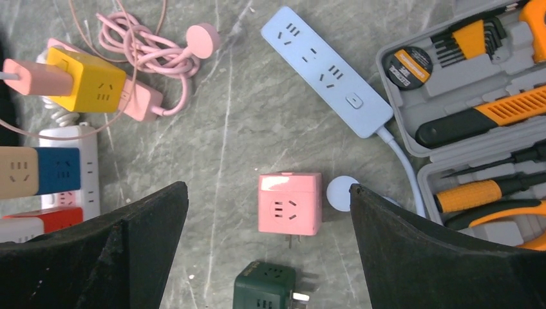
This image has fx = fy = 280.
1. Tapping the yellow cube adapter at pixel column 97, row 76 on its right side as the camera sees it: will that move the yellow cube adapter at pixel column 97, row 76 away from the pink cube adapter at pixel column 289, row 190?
Yes.
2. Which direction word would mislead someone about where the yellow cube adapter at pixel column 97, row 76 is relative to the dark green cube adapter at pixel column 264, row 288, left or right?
Right.
